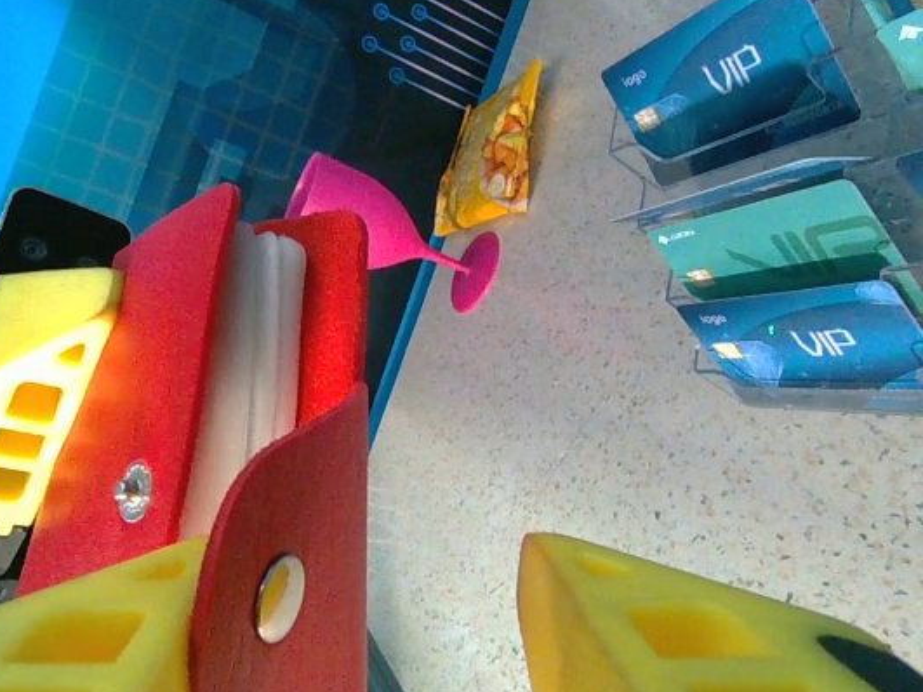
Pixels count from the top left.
Of left or right, which half of the picture contains the blue VIP card @ (743, 82)?
Answer: Right
Pushing it toward the image centre, which direction does the blue VIP card @ (743, 82) go: right or left?
Answer: Left
Which side edge of the image, left or right, would the teal card @ (809, 239) reach first if pushed sideways along the shortest route out?
Answer: Right
